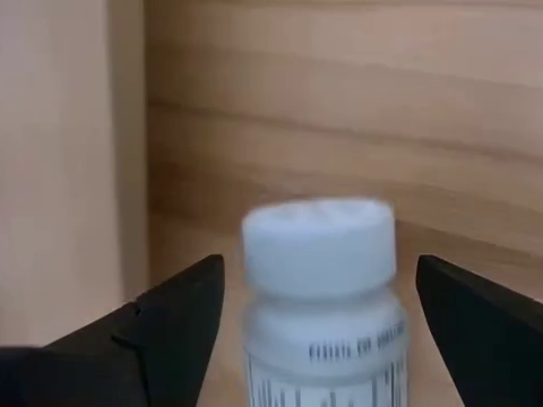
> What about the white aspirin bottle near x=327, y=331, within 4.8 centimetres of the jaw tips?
yes
